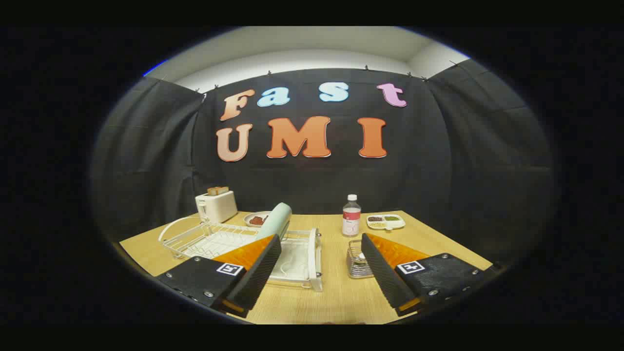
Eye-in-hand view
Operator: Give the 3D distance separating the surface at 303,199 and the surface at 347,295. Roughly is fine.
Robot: 59 centimetres
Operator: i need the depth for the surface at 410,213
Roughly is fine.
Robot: 75 centimetres
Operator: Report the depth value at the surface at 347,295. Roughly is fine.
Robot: 24 centimetres
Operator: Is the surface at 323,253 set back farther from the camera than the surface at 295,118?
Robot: no
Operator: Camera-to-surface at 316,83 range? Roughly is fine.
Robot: 74 centimetres
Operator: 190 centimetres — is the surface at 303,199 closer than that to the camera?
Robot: yes
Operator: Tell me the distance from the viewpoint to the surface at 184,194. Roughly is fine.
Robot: 80 centimetres
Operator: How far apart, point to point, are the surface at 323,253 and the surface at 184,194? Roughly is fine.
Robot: 98 centimetres
